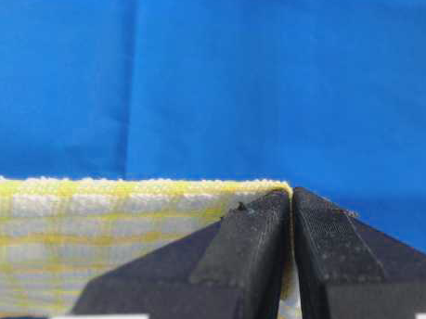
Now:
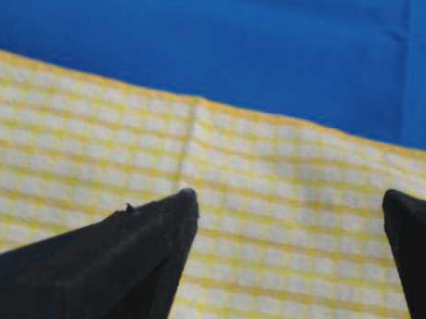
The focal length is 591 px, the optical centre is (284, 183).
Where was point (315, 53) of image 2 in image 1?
out of view
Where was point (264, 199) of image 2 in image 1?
out of view
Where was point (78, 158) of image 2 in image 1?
out of view
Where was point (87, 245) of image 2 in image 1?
on the gripper
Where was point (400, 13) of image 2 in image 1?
[111, 152]
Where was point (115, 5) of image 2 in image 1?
out of view
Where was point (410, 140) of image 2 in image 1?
out of view
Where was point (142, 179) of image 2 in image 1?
out of view
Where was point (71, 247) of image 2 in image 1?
on the gripper
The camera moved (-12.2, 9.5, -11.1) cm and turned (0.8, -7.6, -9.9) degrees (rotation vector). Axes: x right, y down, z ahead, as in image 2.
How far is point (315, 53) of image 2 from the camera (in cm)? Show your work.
In image 1: out of view, so can't triangulate
Estimated depth ≈ 38.0 cm
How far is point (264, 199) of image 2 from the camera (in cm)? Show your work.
In image 1: out of view, so can't triangulate
Estimated depth ≈ 32.9 cm
